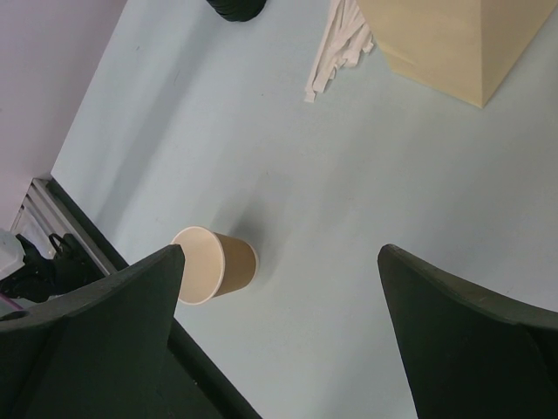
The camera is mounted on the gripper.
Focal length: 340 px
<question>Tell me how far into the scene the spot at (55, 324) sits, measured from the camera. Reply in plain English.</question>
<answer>In this image, the depth of the spot at (55, 324) is roughly 6.7 cm.</answer>
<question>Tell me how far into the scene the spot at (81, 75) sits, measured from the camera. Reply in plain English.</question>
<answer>In this image, the depth of the spot at (81, 75) is roughly 73.2 cm.</answer>
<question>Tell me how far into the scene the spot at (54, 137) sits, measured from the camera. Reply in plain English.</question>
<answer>In this image, the depth of the spot at (54, 137) is roughly 75.8 cm.</answer>
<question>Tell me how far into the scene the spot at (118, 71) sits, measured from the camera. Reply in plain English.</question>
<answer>In this image, the depth of the spot at (118, 71) is roughly 66.7 cm.</answer>
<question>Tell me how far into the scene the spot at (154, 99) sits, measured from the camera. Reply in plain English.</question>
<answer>In this image, the depth of the spot at (154, 99) is roughly 59.9 cm.</answer>
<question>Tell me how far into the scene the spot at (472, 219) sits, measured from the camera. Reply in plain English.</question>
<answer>In this image, the depth of the spot at (472, 219) is roughly 33.1 cm.</answer>
